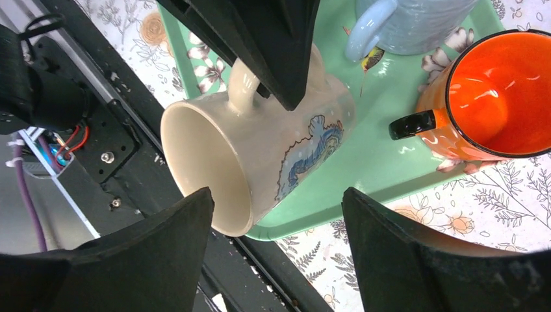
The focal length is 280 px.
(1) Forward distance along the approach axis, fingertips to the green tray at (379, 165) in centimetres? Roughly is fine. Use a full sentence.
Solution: Along where the gripper points, the separation between its tips and the green tray at (379, 165) is 9cm.
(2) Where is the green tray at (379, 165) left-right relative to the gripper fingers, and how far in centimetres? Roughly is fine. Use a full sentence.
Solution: For the fingers to line up with the green tray at (379, 165), the hand should shift 10cm to the right.
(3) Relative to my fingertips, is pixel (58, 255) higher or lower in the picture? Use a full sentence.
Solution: Pixel (58, 255) is lower in the picture.
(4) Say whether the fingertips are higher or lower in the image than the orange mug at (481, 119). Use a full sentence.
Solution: In the image, the fingertips appear lower than the orange mug at (481, 119).
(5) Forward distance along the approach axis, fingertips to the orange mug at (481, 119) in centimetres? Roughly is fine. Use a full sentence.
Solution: The gripper's remaining advance to be level with the orange mug at (481, 119) is 11cm.
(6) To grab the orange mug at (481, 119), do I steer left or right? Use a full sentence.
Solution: With the gripper as reference, the orange mug at (481, 119) sits to the right.
